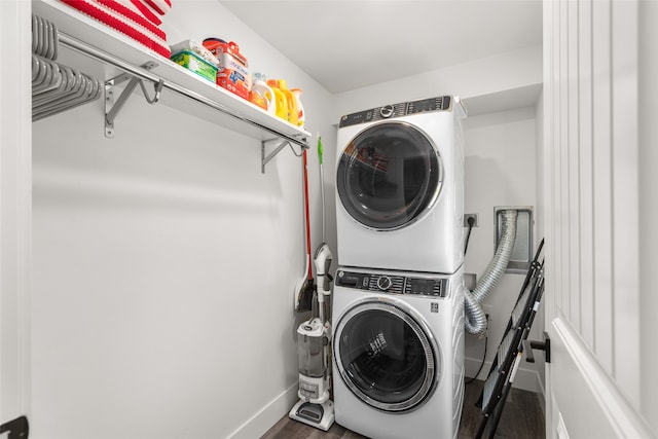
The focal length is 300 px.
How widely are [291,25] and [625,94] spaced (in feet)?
6.46

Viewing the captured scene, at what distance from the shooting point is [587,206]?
45cm

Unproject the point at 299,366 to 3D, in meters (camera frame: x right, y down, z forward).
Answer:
(-0.21, 1.03, 2.11)

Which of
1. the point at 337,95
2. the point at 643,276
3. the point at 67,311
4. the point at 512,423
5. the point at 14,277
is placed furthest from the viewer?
the point at 337,95

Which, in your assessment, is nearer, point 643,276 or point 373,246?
point 643,276

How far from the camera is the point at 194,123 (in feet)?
4.97

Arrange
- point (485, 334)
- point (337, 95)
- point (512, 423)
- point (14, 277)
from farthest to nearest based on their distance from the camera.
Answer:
1. point (337, 95)
2. point (485, 334)
3. point (512, 423)
4. point (14, 277)

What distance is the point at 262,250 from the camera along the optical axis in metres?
1.95

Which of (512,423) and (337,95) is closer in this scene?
(512,423)

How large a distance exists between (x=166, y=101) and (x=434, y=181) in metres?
1.40

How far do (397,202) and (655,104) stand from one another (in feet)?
5.12

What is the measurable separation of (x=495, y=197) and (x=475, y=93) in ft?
2.79

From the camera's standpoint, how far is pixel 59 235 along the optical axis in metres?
1.04

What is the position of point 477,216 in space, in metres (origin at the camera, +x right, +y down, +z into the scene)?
(1.27, -0.03, 2.56)

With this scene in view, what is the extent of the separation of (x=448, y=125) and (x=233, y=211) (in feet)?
4.32

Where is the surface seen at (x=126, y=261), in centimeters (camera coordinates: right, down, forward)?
(-83, 17, 123)

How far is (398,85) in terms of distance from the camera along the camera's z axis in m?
2.58

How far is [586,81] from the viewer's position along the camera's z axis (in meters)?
0.44

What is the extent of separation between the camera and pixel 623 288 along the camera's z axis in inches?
13.0

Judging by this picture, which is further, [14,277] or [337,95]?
[337,95]

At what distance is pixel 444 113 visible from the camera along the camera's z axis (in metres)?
1.69

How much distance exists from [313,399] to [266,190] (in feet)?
4.70

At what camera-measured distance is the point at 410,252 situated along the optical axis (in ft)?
5.82
